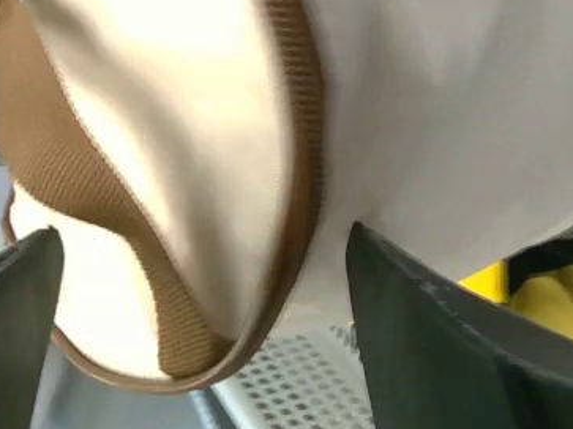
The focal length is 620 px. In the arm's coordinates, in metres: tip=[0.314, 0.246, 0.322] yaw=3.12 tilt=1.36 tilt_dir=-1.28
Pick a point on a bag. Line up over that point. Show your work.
Bag: pixel (322, 5)
Where the gripper would land: (203, 240)
Offset right in the image ≈ 0.051 m
Offset up in the image ≈ 0.036 m
Image right, in the arm's axes = (cos(yaw), sin(yaw)) = (cos(3.12), sin(3.12)) = (-1.000, 0.022)
Image up, in the arm's axes = (-sin(yaw), cos(yaw)) = (-0.022, -1.000)
Move = offset right × image right + offset up × image up = 0.051 × (-1.000, 0.022) + 0.036 × (-0.022, -1.000) = (-0.052, -0.035) m
Goal = tip + move = (0.314, 0.246) + (-0.052, -0.035) = (0.262, 0.211) m
Distance to move = √((-0.052)² + (-0.035)²) = 0.063 m
Lined up to begin with (within 0.02 m)? 0.063 ≥ 0.02, so no
